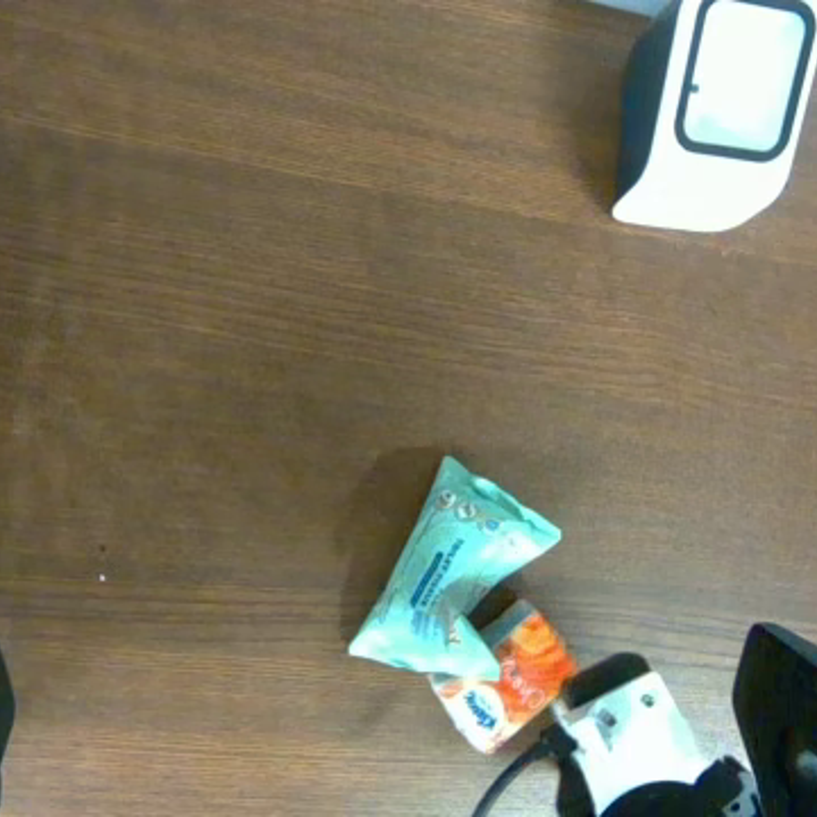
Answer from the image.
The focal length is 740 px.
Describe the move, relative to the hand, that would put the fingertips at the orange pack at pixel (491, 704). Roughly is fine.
Move the gripper 2 in right, 10 in down and 9 in forward.
